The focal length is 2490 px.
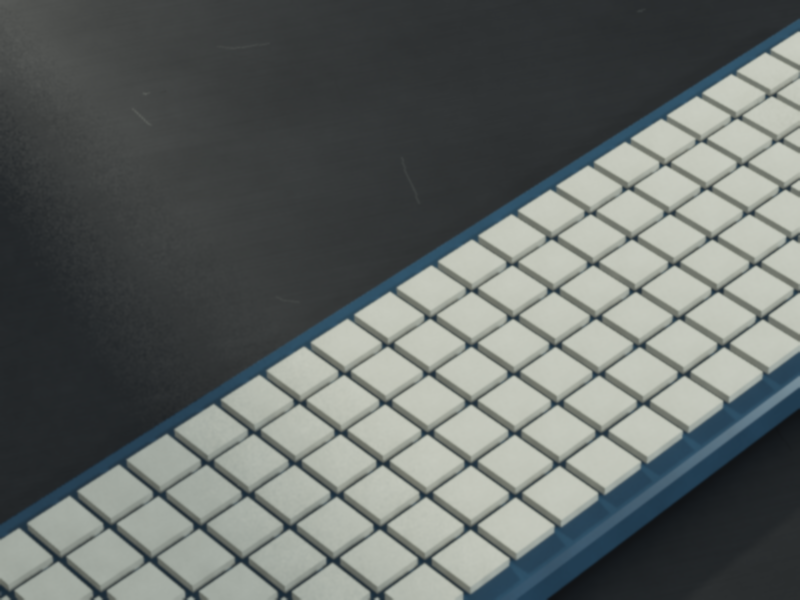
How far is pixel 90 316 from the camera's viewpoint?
0.84m

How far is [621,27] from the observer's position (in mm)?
960

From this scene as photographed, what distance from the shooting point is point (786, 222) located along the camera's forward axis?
2.765 feet

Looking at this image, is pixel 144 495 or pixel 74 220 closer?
pixel 144 495

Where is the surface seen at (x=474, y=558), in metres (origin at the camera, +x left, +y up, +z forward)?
(-0.022, -0.076, 0.729)

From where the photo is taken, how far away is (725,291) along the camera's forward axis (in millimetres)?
818

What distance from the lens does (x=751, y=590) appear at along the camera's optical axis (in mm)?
741

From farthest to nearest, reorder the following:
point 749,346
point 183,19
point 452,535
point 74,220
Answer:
1. point 183,19
2. point 74,220
3. point 749,346
4. point 452,535

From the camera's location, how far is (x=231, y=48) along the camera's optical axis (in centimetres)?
95.5

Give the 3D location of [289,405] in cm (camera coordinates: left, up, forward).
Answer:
(3.5, -3.3, 78.2)

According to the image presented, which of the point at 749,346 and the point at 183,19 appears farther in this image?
the point at 183,19

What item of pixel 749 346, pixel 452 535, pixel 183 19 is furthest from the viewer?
pixel 183 19

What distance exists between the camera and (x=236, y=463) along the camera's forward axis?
2.497ft

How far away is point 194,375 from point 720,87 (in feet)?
0.74

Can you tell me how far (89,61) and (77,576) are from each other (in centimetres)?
27.9

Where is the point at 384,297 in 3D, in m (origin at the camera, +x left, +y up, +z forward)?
(0.005, 0.001, 0.818)

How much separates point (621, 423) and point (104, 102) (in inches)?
10.40

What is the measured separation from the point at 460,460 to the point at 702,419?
0.254ft

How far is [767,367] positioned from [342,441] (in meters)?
0.14

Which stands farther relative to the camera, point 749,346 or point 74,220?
point 74,220

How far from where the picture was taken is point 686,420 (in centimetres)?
77.1

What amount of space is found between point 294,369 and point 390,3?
0.759ft

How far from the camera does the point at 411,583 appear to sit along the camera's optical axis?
723mm
